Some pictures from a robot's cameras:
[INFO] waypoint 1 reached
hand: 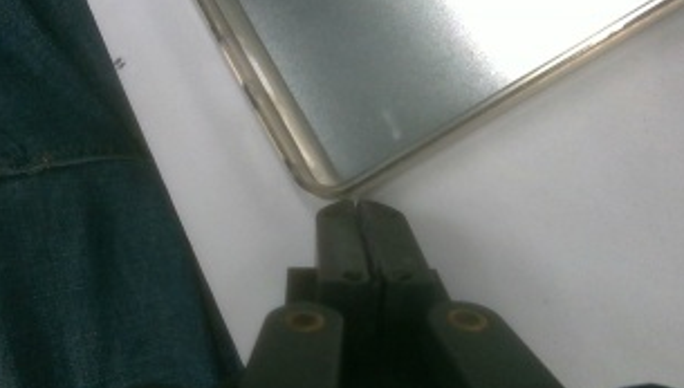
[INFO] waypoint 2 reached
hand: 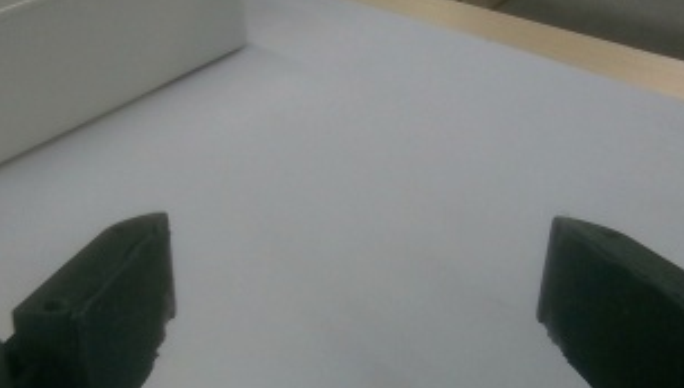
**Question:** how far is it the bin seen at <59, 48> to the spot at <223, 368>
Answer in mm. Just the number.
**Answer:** 237

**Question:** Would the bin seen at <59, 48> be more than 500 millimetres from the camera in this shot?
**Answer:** no

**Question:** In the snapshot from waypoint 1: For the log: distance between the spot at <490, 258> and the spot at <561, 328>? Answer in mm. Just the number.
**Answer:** 20

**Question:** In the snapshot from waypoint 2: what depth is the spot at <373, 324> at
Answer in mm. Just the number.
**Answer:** 225

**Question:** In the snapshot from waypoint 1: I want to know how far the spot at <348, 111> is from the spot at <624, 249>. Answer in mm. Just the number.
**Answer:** 64

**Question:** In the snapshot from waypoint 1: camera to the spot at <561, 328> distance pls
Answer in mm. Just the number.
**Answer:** 104

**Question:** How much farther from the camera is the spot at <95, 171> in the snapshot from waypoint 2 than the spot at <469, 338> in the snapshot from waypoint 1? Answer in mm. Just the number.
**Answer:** 244

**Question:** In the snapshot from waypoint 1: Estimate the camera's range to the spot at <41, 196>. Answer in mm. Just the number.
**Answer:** 175

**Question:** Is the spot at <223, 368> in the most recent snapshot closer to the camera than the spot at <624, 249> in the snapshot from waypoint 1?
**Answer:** no

